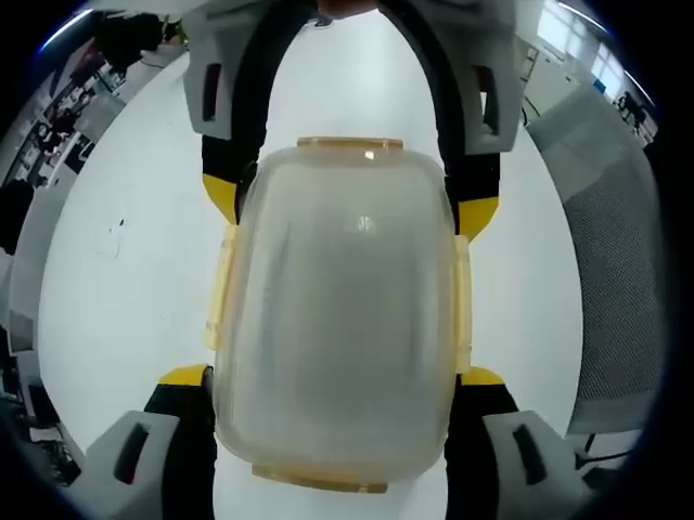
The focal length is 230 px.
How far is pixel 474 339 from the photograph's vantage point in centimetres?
14.5

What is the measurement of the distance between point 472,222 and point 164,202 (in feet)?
0.99

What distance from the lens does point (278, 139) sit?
0.721 ft

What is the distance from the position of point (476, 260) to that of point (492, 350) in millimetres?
74

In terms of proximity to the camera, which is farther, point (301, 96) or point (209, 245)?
point (301, 96)

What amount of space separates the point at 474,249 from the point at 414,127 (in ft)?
0.50

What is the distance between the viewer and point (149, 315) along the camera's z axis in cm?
16.6

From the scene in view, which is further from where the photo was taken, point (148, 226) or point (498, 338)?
point (148, 226)

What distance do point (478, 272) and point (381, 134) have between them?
165 millimetres

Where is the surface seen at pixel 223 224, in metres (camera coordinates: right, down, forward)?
(-0.108, -0.034, 0.189)

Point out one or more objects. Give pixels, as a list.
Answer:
- clear plastic food container (337, 314)
- white table (120, 324)
- grey mesh chair (607, 271)

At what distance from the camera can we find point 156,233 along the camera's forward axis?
0.20m

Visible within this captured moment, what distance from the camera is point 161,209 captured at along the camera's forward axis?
0.20m

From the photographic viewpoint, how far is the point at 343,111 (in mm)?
230

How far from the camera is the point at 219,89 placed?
0.193 feet

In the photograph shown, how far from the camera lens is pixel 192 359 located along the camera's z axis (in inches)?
5.98

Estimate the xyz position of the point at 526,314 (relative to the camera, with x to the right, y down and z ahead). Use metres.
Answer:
(0.159, 0.046, 0.146)

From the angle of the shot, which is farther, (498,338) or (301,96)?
(301,96)
